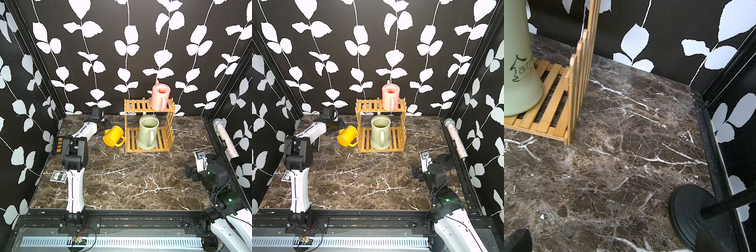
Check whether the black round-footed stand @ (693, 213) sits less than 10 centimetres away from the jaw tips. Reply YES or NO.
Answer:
NO
